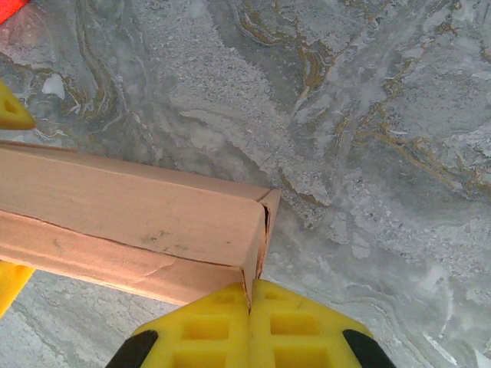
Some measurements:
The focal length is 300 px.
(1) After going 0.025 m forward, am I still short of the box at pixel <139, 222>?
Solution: no
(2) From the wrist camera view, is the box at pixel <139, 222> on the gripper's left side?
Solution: yes
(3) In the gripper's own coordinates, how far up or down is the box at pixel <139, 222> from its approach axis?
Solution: 0.020 m up
